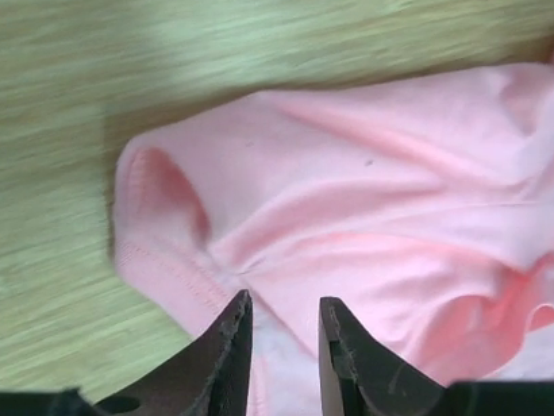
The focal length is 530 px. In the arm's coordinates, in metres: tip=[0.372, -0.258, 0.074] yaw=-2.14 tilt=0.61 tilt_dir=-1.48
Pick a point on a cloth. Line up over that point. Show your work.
Cloth: at (507, 219)
Spot straight below the gripper: (222, 228)
Gap right in the image ≈ 0.148 m
Gap up in the image ≈ -0.032 m
Image right, in the arm's axes = (cos(yaw), sin(yaw)) = (cos(-2.14), sin(-2.14)) = (-0.539, -0.842)
Image up, in the arm's axes = (-sin(yaw), cos(yaw)) = (0.842, -0.539)
Move = gap right × image right + gap up × image up = 0.148 × (-0.539, -0.842) + (-0.032) × (0.842, -0.539) = (-0.107, -0.107) m
Target = tip + move = (0.372, -0.258) + (-0.107, -0.107) = (0.265, -0.365) m
Length of the move = √((-0.107)² + (-0.107)²) = 0.151 m
Lined up before moving (within 0.02 m)? 0.151 ≥ 0.02, so no
